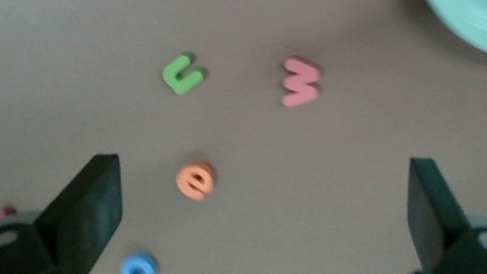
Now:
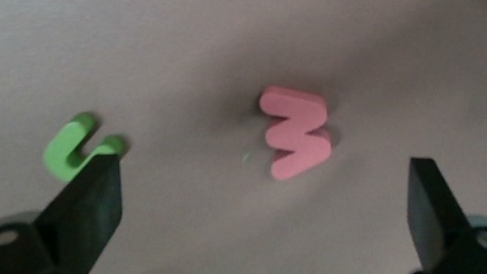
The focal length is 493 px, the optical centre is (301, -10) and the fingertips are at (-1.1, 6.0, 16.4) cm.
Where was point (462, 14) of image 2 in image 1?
[394, 34]
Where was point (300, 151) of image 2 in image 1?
[301, 92]
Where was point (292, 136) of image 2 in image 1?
[298, 84]
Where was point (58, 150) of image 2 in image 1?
[172, 70]
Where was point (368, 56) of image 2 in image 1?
[344, 49]
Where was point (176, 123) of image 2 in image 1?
[236, 66]
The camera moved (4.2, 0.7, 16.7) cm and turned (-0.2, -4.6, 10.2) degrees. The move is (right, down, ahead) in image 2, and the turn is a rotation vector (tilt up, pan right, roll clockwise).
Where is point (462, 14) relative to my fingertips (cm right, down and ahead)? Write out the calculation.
Same point in image 1: (394, 34)
Lens distortion: small, but the shift is too small to rely on once the turn is undone
Estimated depth ~ 18.3 cm
Right of the camera = (x - centre x) * depth / focal length = (462 - 301) * 18.3 / 493 = 6.0 cm
Down from the camera = (y - centre y) * depth / focal length = (14 - (-10)) * 18.3 / 493 = 0.9 cm
Offset = (right, down, depth) - fingertips = (6.0, 0.9, 18.3) - (-1.1, 6.0, 16.4) = (7.1, -5.1, 1.9) cm
Is that point where the fingertips would close? no
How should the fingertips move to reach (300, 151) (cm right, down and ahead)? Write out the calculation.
Same point in image 1: (301, 92)
Lens distortion: small
Corrected for the turn = (301, 92) rotated by (0.2, 4.6, -10.2) degrees = (358, 86)
Parallax in y = 86 - 151 = -65 px
Pixels from centre = 86 - (-10) = 96 px
Depth = (focal length * move down - pixels from centre * move ahead) / parallax = (493 * 0.7 - 96 * 16.7) / (-65) = (345.1 - 1603.2) / (-65) = -1258.1 / (-65) = 19.4 cm
Right of the camera = (x - centre x) * depth / focal length = (300 - 301) * 19.4 / 493 = 0.0 cm
Down from the camera = (y - centre y) * depth / focal length = (151 - (-10)) * 19.4 / 493 = 6.3 cm
Offset = (right, down, depth) - fingertips = (0.0, 6.3, 19.4) - (-1.1, 6.0, 16.4) = (1.1, 0.3, 3.0) cm
Is that point where the fingertips would close? no
